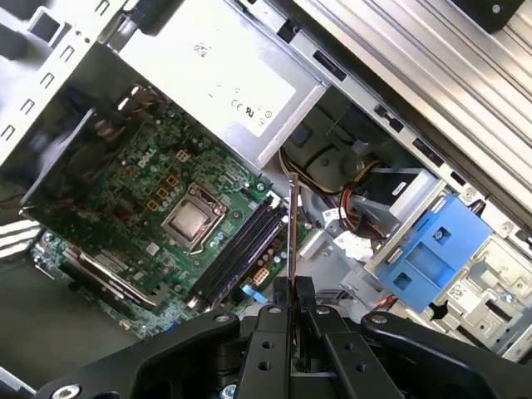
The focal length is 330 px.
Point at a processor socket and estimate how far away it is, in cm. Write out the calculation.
Position in the image: (198, 212)
Opposite edges: (176, 240), (211, 194)
Size in pixels = √((211 - 176)² + (240 - 194)²) = 58 px
Physical size ≈ 6.7 cm
Distance = focal length · physical size / size in pixels = 330 · 6.7 / 58 = 38.1 cm
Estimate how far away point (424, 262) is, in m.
0.240
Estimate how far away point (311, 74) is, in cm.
23.3
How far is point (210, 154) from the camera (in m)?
0.379
